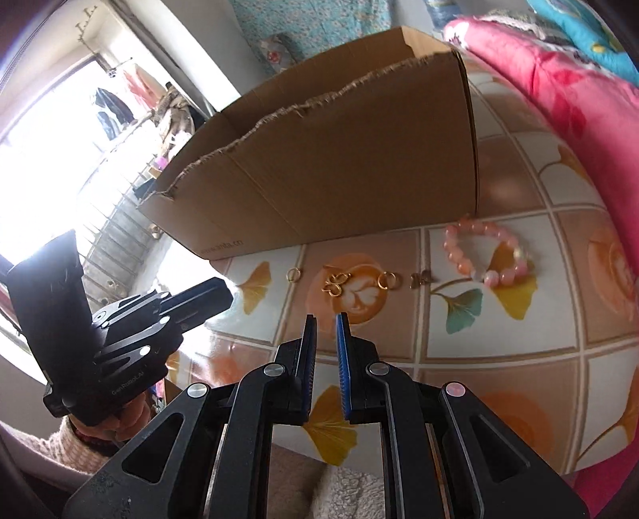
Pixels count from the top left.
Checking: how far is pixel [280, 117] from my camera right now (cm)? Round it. 11
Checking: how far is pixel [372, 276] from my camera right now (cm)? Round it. 16
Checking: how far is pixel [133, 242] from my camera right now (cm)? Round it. 184
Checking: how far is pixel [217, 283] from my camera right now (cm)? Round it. 16
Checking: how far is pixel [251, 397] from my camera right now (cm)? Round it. 6
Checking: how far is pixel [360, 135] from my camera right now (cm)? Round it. 11
